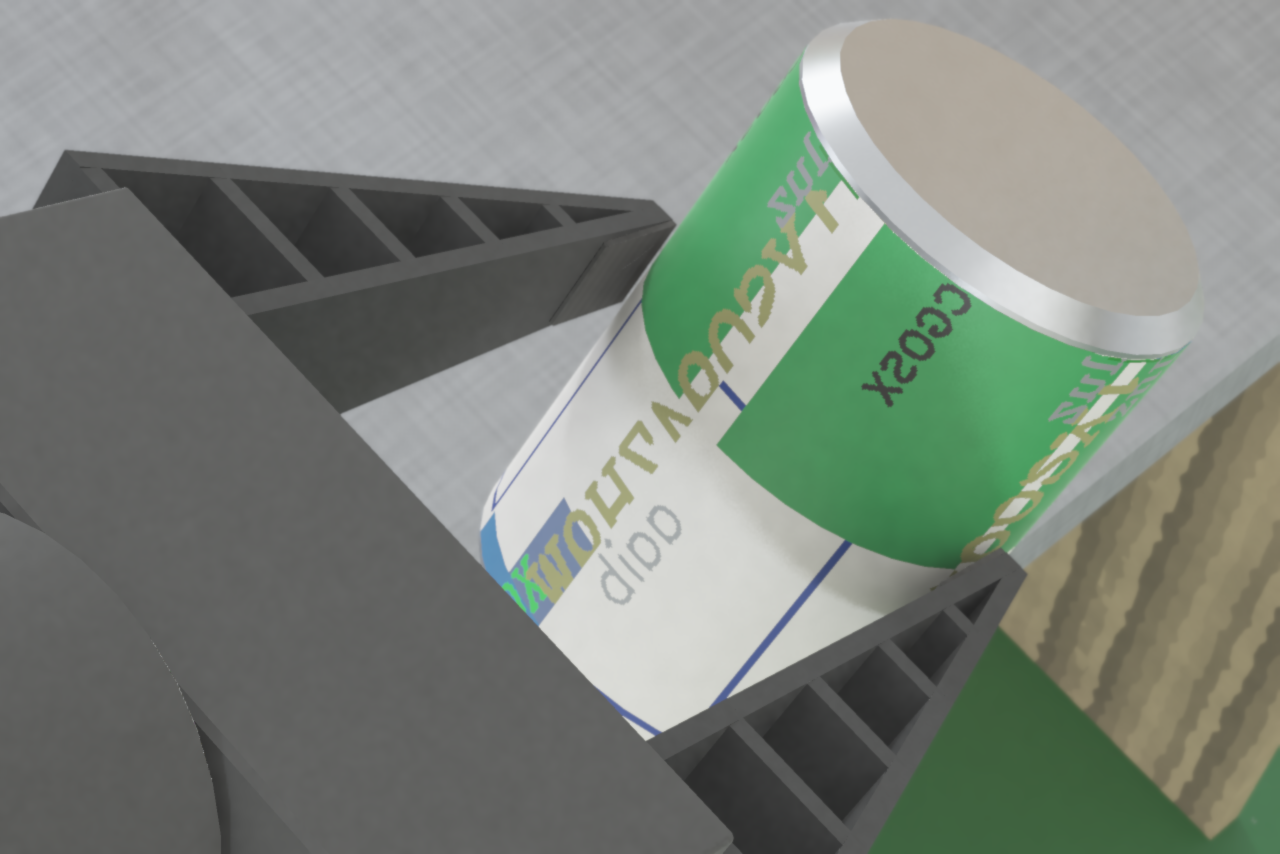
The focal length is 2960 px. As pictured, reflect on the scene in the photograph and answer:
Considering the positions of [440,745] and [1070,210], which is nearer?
[440,745]

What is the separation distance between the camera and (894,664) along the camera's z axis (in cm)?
41.4

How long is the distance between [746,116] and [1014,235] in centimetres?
46.9

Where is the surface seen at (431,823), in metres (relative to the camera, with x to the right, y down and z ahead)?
(-0.022, 0.043, 0.319)

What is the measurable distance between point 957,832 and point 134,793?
1237 mm

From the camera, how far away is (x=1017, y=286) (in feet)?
1.389

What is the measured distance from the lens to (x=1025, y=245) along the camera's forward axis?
43.1 centimetres

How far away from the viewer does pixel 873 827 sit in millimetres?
379

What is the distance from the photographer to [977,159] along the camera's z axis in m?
0.444

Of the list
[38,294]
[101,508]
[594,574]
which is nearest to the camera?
[101,508]

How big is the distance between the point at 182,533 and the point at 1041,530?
0.534m

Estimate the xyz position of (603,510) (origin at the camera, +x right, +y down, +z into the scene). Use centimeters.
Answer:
(-0.6, 1.3, 46.4)

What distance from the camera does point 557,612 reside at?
1.551ft

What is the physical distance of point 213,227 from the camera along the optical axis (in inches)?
15.98

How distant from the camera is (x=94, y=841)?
0.966 ft

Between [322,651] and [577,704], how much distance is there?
3.4 centimetres

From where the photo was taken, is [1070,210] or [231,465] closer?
[231,465]
